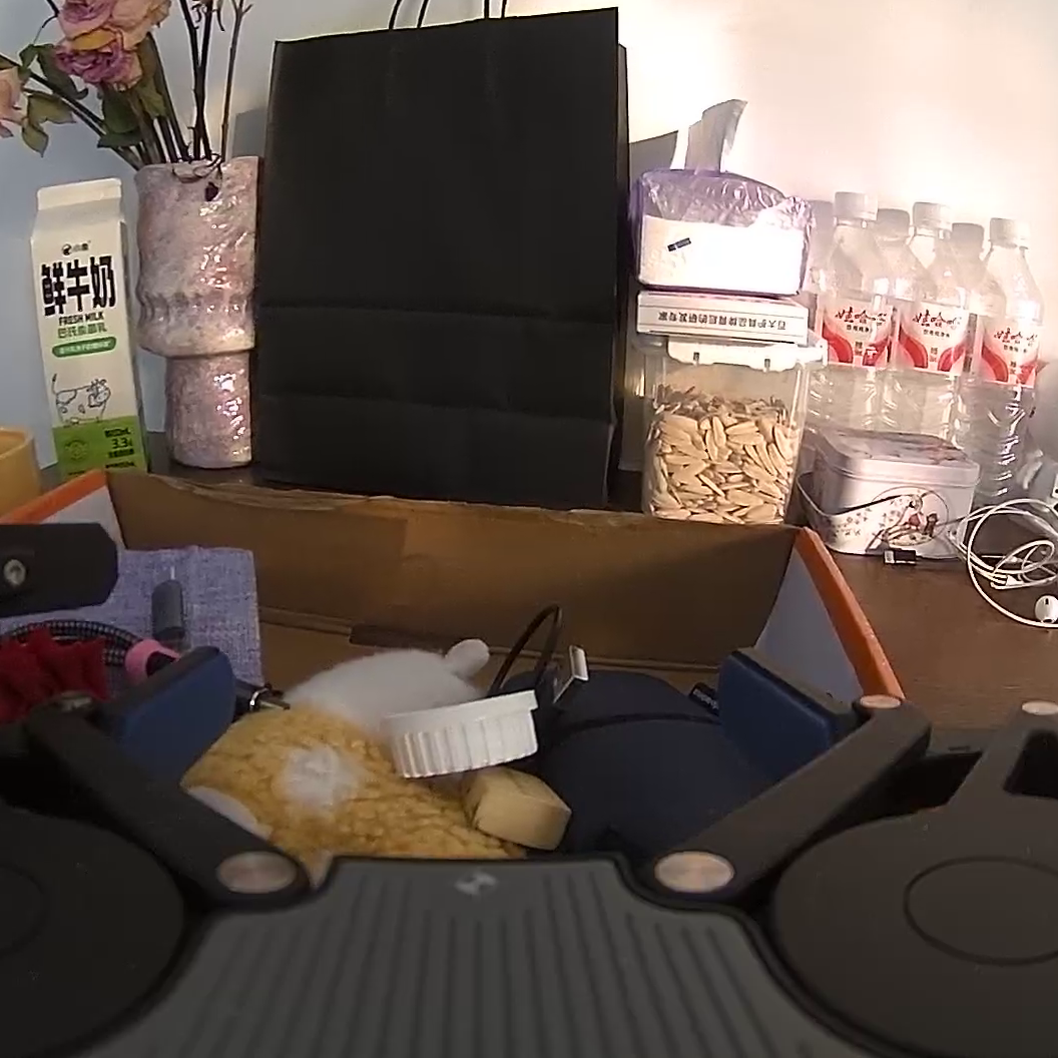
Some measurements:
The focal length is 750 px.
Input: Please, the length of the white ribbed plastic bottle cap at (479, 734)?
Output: Roughly 37 mm.
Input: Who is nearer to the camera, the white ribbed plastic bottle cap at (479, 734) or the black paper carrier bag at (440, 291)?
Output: Pretty sure it's the white ribbed plastic bottle cap.
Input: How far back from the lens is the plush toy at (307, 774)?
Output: Depth: 165 mm.
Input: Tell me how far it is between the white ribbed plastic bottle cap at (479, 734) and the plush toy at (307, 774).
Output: Somewhere around 43 mm.
